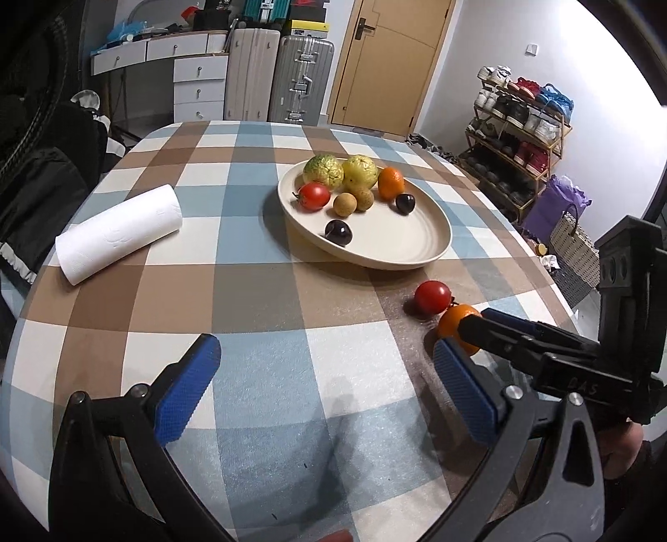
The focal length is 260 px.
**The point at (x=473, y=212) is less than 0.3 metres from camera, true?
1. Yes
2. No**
2.

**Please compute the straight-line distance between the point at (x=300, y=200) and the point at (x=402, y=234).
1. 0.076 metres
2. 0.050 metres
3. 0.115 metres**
3.

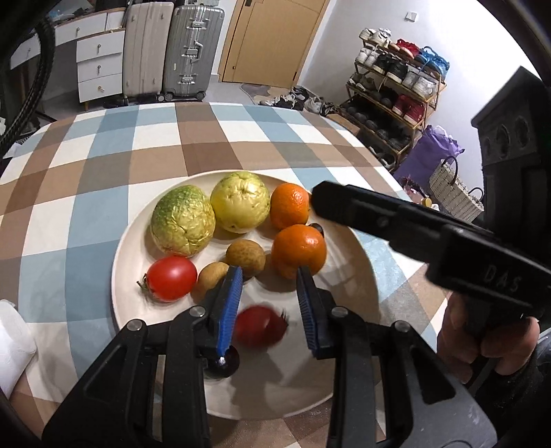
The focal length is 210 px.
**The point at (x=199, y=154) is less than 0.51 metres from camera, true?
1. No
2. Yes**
2.

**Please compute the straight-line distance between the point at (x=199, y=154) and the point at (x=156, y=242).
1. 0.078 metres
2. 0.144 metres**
2.

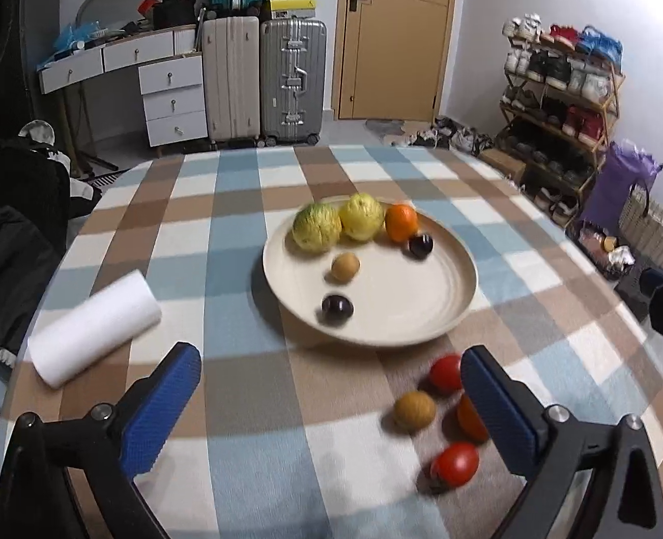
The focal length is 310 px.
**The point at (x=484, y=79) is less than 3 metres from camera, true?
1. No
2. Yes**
2.

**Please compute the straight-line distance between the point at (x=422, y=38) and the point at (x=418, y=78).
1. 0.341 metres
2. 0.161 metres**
1.

